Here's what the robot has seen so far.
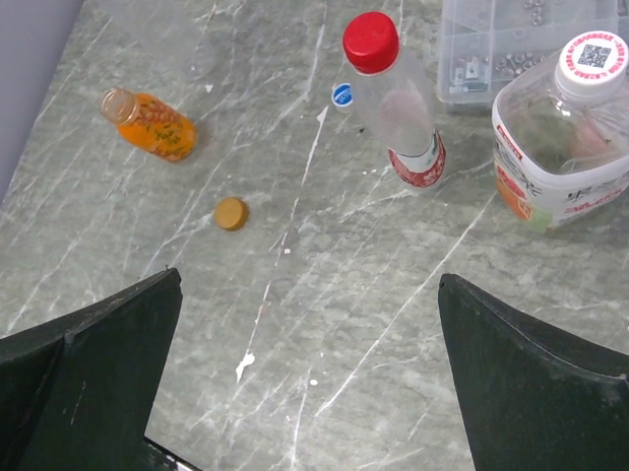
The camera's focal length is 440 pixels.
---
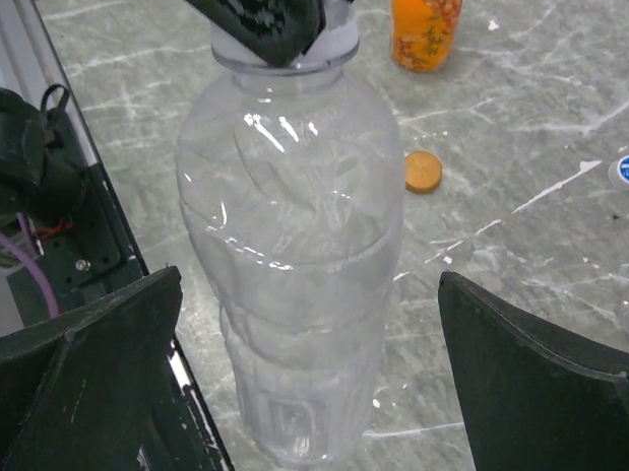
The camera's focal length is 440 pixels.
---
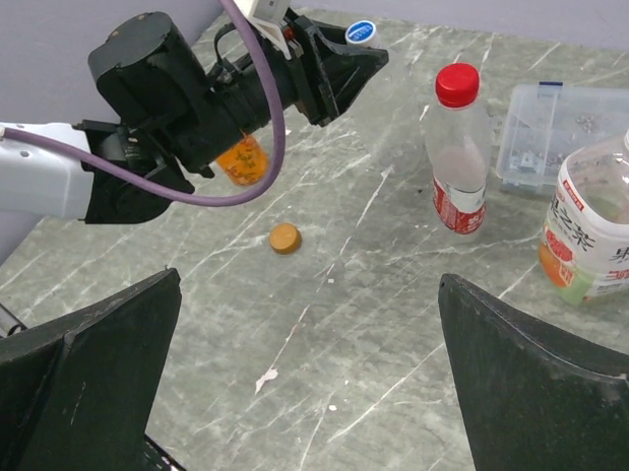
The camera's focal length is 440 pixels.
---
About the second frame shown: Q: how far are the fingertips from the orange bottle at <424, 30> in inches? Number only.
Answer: 13
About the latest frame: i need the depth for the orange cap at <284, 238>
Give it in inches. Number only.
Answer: 22
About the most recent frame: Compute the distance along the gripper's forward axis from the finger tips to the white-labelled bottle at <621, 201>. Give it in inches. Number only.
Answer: 5
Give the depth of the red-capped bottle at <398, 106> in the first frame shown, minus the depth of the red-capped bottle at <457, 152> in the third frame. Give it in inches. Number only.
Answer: -3
